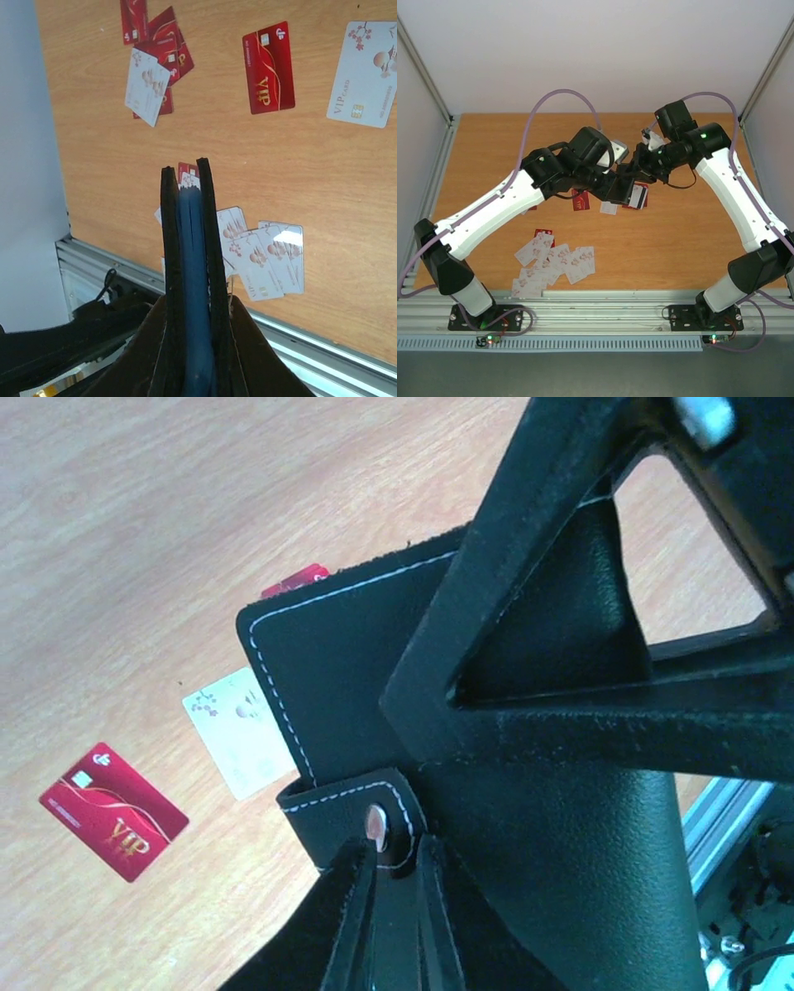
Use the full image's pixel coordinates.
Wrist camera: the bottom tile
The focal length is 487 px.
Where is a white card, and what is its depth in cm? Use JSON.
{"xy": [239, 731], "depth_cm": 35.5}
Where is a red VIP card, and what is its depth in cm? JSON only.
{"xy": [115, 811], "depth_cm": 32.8}
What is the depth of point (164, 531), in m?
0.382
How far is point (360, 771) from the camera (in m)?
0.100
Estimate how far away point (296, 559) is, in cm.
39.6
